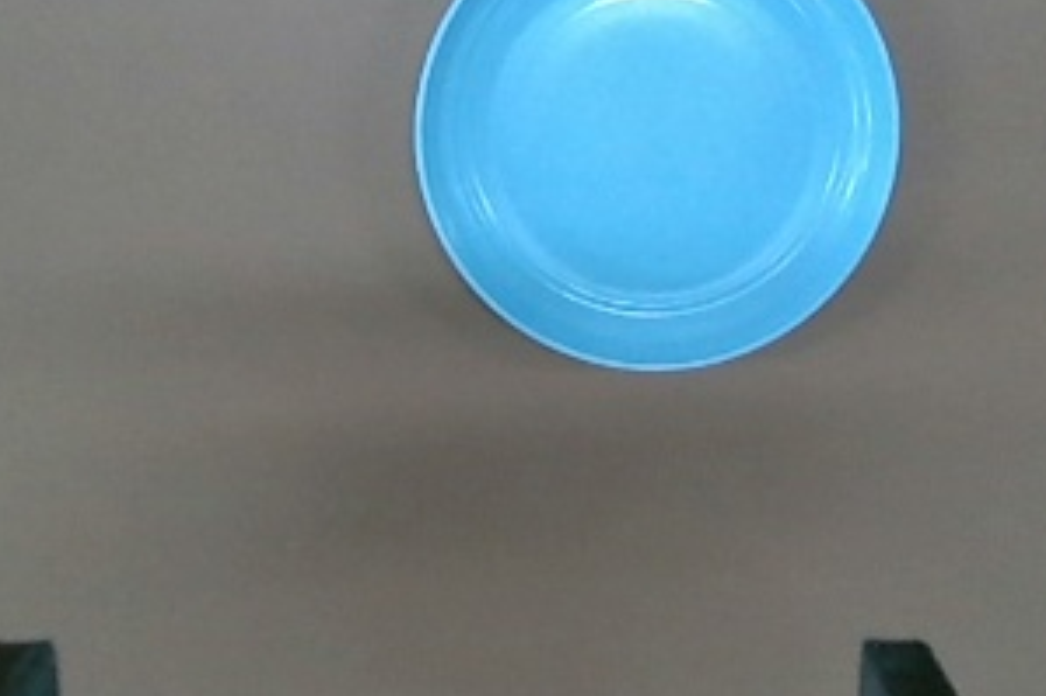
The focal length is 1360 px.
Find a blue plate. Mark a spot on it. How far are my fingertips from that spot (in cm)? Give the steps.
Where the fingertips would meet: at (464, 671), depth ≈ 16.4 cm
Blue plate: at (659, 89), depth ≈ 56.8 cm
Forward = object depth - fingertip depth = 56.8 - 16.4 = 40.4 cm
Right of the fingertips ≈ 5.6 cm
Down from the fingertips ≈ -9.1 cm
Total distance = √(forward² + right² + down²) = √(40.4² + 5.6² + (-9.1)²) = 41.8 cm
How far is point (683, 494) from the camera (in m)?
0.598
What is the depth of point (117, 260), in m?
0.582
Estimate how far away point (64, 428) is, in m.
0.592
